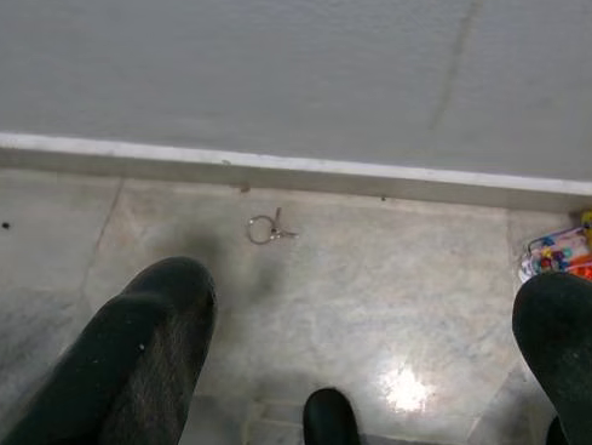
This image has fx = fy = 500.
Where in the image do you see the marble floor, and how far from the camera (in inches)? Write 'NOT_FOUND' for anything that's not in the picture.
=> <342, 307>, 26.5 in
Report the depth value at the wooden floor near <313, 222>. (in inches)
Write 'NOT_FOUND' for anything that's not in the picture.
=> NOT_FOUND
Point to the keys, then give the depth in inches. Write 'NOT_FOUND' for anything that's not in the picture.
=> <264, 227>, 27.8 in
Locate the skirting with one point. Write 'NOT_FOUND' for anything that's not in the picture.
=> <280, 163>
